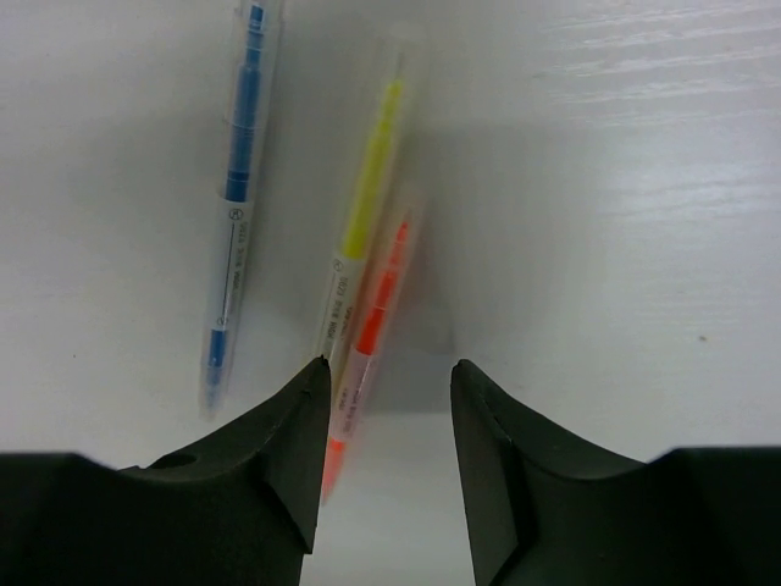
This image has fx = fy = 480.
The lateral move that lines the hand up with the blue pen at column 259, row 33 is 2.7 cm to the left.
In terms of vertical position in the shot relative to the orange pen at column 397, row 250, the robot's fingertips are further down.
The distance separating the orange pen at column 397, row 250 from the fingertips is 3.9 cm.
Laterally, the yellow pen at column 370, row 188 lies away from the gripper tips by 0.4 cm to the left.
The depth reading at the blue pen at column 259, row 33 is 10.3 cm.
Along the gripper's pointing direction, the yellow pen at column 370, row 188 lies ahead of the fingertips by 1.9 cm.
